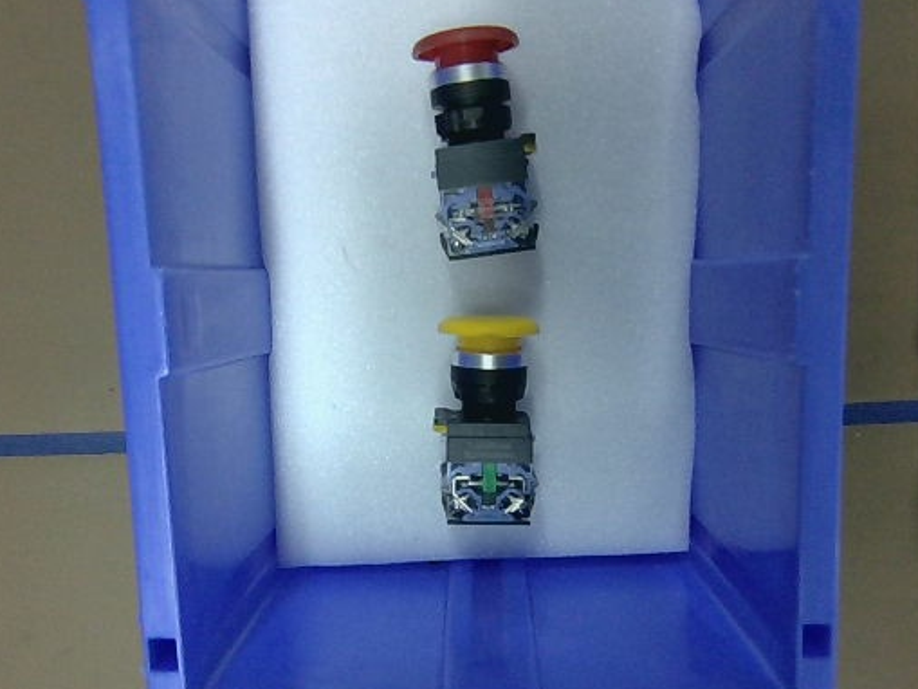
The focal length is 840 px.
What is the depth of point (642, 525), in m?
0.348
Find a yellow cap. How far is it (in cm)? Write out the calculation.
Pixel: (480, 332)
Endpoints: (453, 334), (534, 334)
Apparent span = 534 − 453 = 81 px
Real span ≈ 3.0 cm
Depth = focal length × real span ÷ apparent span = 840 × 3.0 ÷ 81 = 31.1 cm
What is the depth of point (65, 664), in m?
0.385
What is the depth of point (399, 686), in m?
0.262
